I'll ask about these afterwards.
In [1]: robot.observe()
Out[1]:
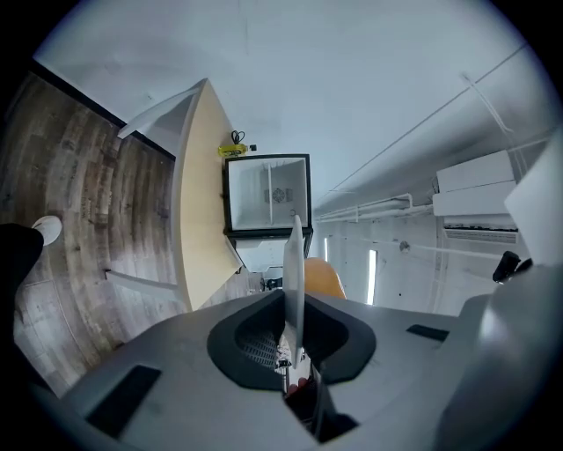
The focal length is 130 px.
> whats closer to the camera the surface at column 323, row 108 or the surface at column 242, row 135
The surface at column 323, row 108
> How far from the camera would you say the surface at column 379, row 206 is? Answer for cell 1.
1.968m
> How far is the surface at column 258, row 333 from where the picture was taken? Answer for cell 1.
0.071m
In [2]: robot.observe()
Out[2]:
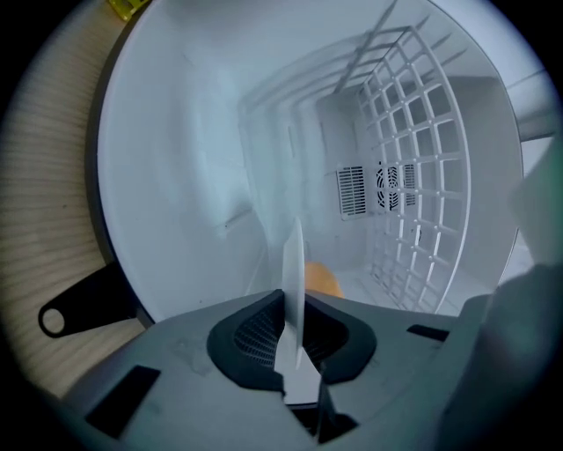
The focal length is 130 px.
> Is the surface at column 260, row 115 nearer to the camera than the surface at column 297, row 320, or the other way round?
The surface at column 297, row 320
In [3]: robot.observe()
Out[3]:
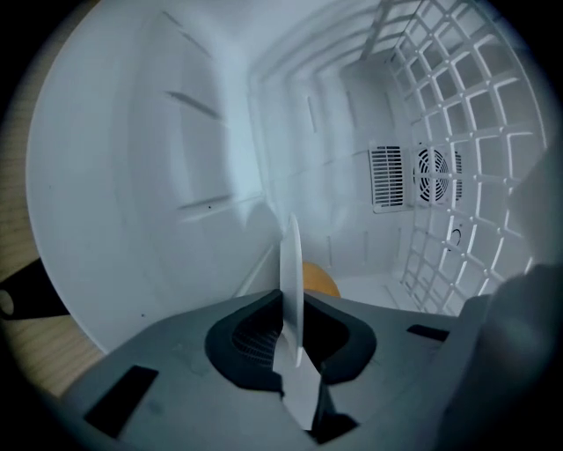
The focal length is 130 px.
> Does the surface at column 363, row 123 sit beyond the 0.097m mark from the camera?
Yes
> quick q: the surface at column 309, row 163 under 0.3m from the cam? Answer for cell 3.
Yes
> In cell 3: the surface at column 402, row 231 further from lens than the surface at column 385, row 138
Yes
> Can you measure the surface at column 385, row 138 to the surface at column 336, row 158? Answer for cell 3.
0.081m
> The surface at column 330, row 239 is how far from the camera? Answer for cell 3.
0.203m
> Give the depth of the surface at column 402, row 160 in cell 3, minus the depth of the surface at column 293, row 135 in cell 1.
-0.777m
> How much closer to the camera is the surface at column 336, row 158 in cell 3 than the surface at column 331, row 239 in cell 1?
5.063m
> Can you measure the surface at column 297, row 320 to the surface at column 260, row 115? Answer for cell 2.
0.263m
